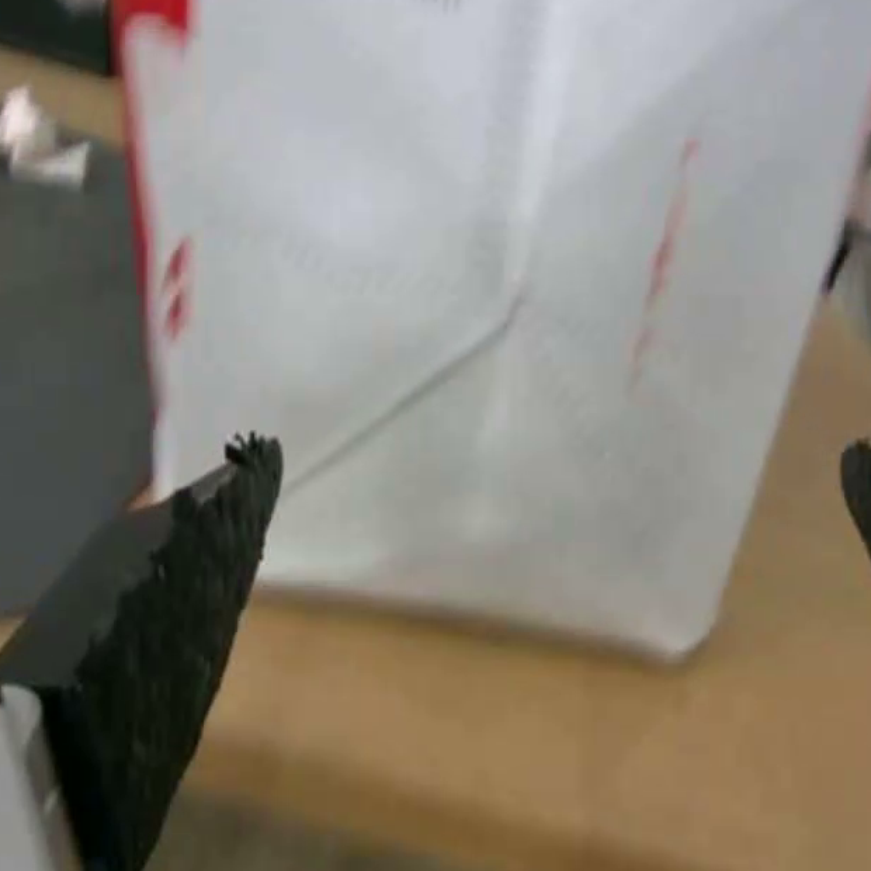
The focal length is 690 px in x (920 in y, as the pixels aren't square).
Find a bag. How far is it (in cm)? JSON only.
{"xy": [490, 219], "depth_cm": 19.9}
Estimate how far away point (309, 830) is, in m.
0.210
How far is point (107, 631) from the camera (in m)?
0.077
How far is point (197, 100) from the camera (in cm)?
19.4
